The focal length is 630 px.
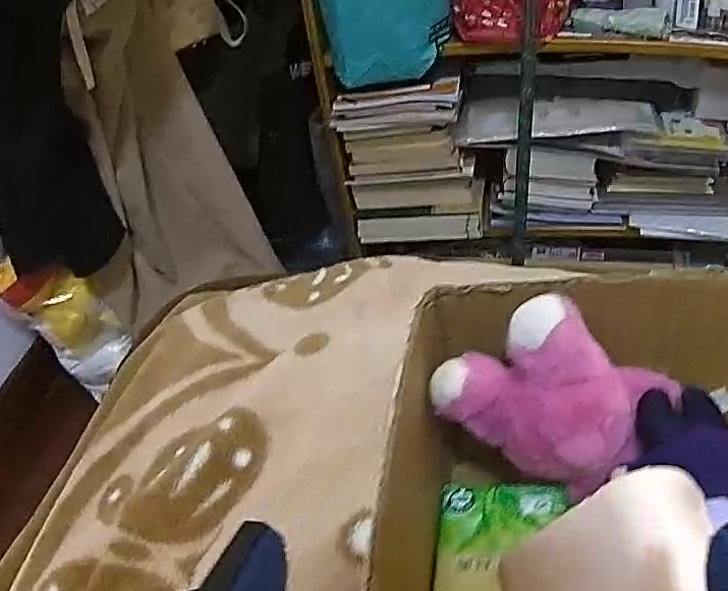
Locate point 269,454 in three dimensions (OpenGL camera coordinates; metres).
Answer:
(-0.054, -0.085, -0.335)

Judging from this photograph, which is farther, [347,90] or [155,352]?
[347,90]

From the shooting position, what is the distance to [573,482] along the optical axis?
0.223 meters

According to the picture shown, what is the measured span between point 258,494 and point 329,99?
0.739 meters

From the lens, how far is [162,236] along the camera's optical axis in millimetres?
992

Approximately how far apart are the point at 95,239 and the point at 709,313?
869 millimetres

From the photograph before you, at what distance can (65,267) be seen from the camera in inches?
35.08

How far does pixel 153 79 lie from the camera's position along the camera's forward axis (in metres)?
0.847

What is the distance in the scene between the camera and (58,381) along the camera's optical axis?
1.138m

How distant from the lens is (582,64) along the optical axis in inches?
33.67

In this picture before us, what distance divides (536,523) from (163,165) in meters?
0.848

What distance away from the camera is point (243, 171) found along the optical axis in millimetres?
1063

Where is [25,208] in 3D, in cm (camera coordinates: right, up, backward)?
(-49.4, 13.5, -81.1)

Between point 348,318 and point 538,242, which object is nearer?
point 348,318

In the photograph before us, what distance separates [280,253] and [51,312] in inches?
16.63

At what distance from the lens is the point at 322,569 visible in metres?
0.267

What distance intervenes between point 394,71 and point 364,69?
44mm

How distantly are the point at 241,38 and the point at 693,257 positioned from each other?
84.2 cm

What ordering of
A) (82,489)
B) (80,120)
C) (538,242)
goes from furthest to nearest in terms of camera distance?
1. (538,242)
2. (80,120)
3. (82,489)

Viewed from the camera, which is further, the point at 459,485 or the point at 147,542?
the point at 147,542

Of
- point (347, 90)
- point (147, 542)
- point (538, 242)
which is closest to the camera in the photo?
point (147, 542)

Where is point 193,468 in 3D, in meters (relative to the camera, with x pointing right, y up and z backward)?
(-0.100, -0.095, -0.343)

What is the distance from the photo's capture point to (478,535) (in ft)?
0.747
